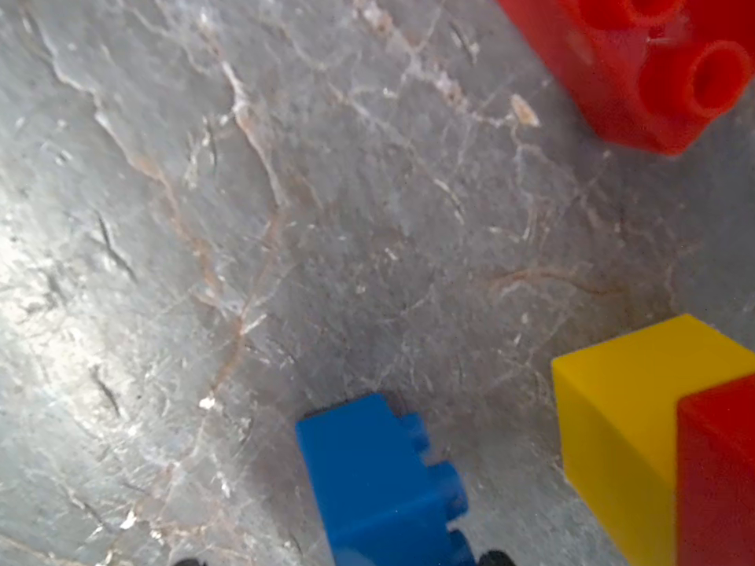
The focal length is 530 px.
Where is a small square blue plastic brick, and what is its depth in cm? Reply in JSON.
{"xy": [390, 501], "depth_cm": 9.0}
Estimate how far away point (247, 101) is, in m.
0.088
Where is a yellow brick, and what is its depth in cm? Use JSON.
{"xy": [621, 383], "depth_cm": 10.3}
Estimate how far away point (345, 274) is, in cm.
10.1
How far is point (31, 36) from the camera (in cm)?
8.0
